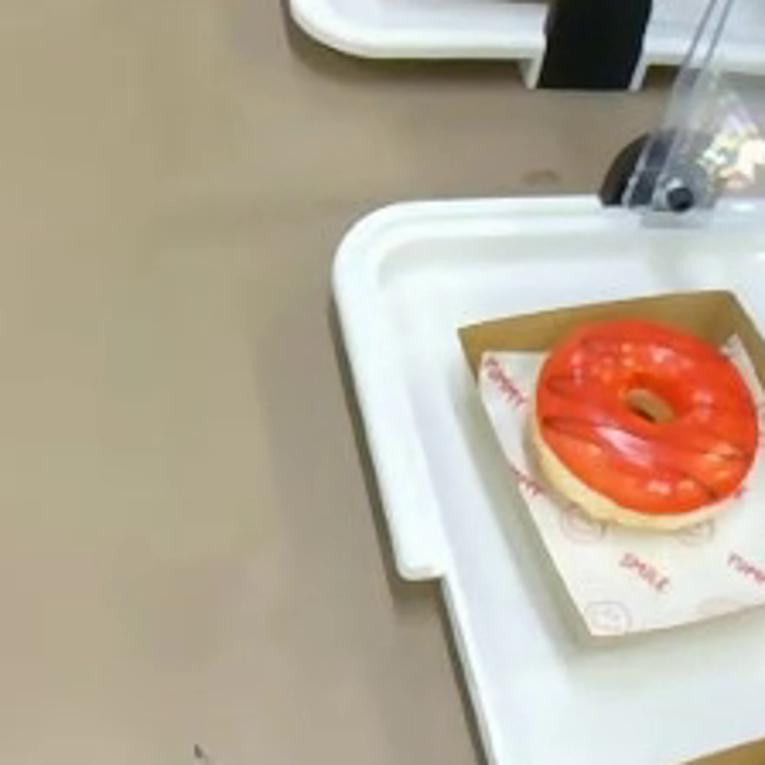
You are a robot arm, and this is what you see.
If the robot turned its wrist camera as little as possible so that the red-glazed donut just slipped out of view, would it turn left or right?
left
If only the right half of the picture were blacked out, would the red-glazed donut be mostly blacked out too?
yes
